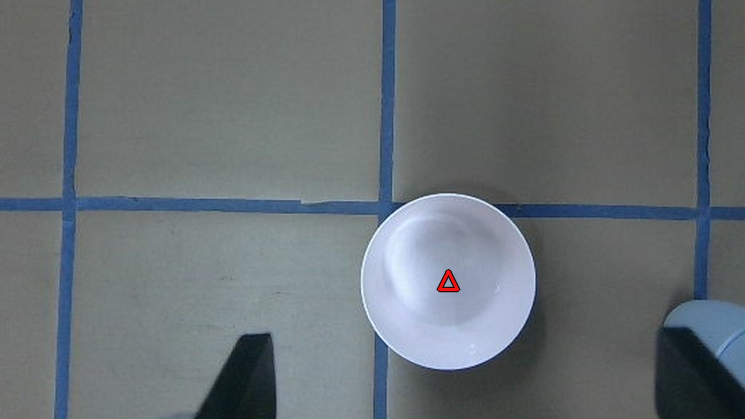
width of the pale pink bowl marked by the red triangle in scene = 5 inches
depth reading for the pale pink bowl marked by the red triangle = 19 inches
